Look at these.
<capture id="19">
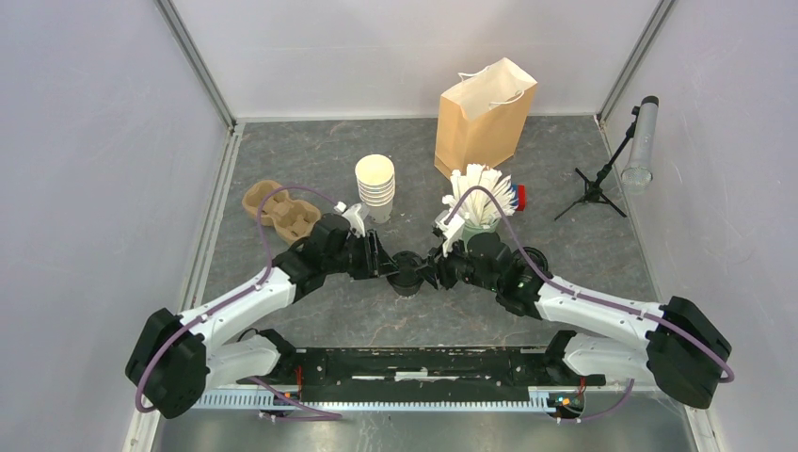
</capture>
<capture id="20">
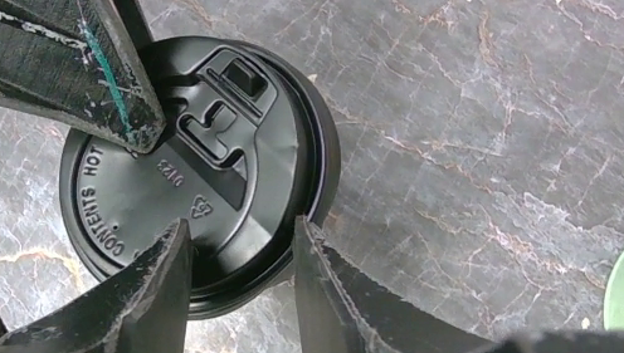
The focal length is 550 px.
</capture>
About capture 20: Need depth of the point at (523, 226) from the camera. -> Roughly 259mm.
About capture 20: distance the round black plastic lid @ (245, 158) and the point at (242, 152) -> Roughly 3mm.
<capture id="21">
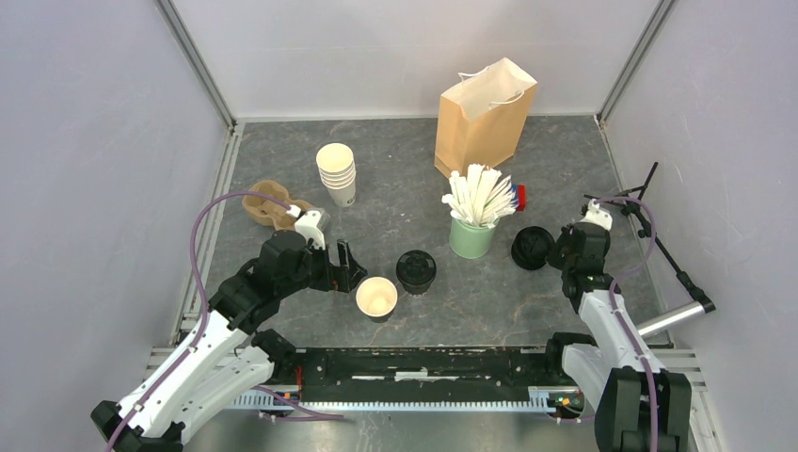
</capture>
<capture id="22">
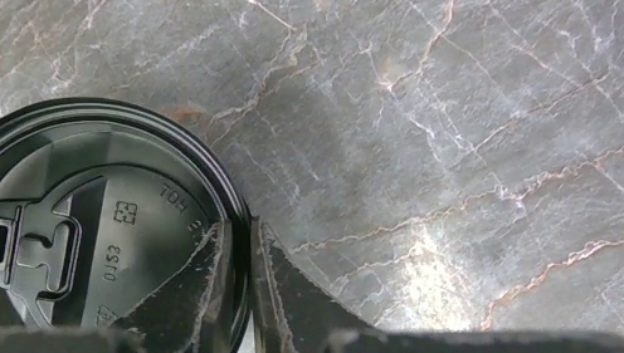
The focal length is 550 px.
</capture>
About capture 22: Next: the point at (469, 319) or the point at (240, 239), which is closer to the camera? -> The point at (240, 239).
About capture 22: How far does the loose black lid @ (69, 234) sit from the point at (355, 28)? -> Roughly 120mm.
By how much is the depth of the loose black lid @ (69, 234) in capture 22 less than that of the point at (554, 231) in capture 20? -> 104mm.
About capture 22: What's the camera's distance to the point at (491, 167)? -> Roughly 193mm.
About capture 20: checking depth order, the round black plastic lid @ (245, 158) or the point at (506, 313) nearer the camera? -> The round black plastic lid @ (245, 158).
